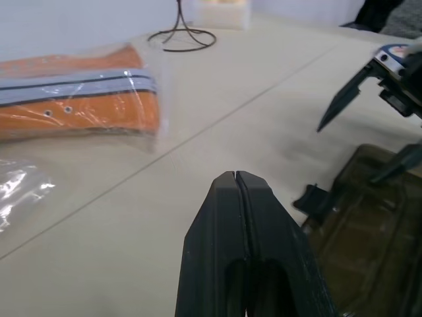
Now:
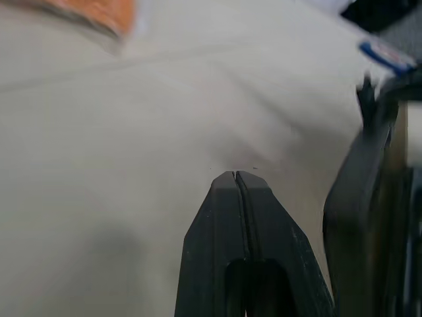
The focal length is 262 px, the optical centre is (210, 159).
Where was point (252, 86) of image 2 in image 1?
[265, 139]
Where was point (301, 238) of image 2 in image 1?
on the gripper
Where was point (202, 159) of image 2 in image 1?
hidden
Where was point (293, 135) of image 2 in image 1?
[310, 177]
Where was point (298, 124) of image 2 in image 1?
[314, 164]
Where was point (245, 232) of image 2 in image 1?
on the gripper
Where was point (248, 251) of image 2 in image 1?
on the gripper
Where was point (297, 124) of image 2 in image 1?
[313, 164]
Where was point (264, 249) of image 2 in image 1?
on the gripper
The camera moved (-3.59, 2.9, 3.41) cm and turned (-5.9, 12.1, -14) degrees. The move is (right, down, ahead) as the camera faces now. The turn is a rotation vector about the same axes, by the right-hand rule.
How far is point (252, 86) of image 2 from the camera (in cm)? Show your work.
In image 1: (265, 139)
Lens distortion: small
With the camera's turn undone = (265, 139) rotated by (5.9, -12.1, 14) degrees = (216, 120)
Shift in x = 216 - 252 = -36 px
Pixels from centre = 216 - 210 = 6 px
Depth = (focal length × move right - pixels from centre × move ahead) / shift = (262 × (-3.59) - 6 × 3.41) / (-36) = (-940.58 - 20.46) / (-36) = -961.04 / (-36) = 26.7 cm
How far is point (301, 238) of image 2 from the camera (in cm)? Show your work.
In image 1: it moves with the camera, so can't triangulate
Depth by eye ≈ 6.3 cm
